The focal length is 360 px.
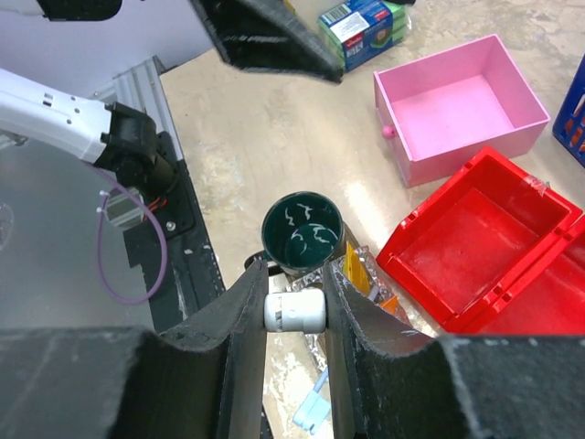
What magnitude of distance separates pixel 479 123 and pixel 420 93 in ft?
0.322

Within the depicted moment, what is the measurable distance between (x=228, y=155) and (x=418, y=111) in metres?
0.300

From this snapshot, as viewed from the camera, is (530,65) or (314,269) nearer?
(314,269)

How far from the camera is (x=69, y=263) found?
0.560m

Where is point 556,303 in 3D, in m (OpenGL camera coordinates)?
(0.288, -0.088, -0.399)

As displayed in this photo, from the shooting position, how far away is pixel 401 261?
0.454m

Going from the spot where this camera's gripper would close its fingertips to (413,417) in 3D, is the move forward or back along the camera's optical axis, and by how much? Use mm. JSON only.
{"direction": "back", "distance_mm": 107}

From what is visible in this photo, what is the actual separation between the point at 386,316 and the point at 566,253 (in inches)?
17.06

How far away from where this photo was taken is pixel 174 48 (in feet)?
2.286

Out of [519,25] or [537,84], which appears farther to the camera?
[519,25]

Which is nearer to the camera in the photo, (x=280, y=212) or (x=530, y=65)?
(x=280, y=212)

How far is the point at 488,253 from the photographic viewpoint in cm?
43.6

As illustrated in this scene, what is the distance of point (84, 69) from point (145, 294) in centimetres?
46.2

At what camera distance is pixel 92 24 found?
61.0cm

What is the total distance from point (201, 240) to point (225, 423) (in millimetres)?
481

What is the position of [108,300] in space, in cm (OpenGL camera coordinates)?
(-28.0, -11.0, -52.1)

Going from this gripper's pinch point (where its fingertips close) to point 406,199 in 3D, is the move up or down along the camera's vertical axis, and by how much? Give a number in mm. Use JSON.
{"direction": "up", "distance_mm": 52}

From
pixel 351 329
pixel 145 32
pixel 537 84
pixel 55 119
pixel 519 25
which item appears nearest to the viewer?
pixel 351 329

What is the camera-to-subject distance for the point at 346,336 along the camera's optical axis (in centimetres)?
7.5

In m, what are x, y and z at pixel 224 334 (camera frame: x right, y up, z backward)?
(-0.016, -0.023, -0.074)

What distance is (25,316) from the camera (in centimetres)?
54.1

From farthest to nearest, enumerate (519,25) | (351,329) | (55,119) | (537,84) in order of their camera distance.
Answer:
(519,25), (537,84), (55,119), (351,329)

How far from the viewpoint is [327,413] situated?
0.286 m

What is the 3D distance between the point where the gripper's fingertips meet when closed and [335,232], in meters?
0.291

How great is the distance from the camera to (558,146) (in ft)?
1.535

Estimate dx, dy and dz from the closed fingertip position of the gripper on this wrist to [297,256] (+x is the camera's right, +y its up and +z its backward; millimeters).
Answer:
(-2, -22, -308)

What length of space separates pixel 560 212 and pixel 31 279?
0.732 meters
